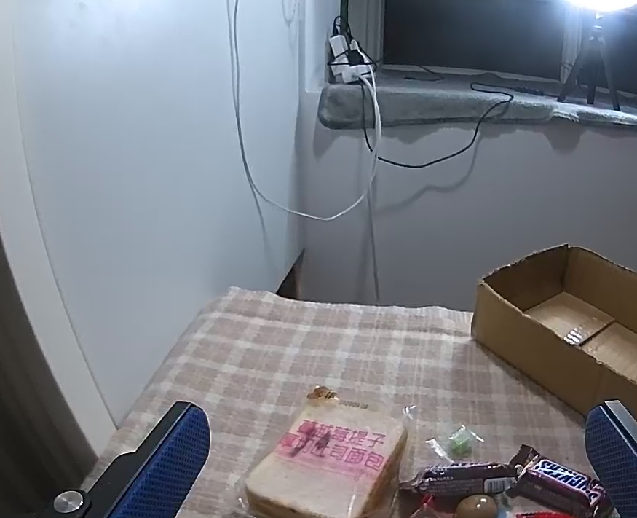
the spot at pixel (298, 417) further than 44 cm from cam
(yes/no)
no

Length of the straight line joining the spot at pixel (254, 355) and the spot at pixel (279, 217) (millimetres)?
approximately 382 mm

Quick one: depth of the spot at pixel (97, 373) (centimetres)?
approximately 33.2 cm

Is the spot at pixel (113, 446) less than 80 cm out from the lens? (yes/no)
yes

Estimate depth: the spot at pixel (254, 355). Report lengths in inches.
approximately 16.6 in

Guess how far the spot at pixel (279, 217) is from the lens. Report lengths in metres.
approximately 0.768 m

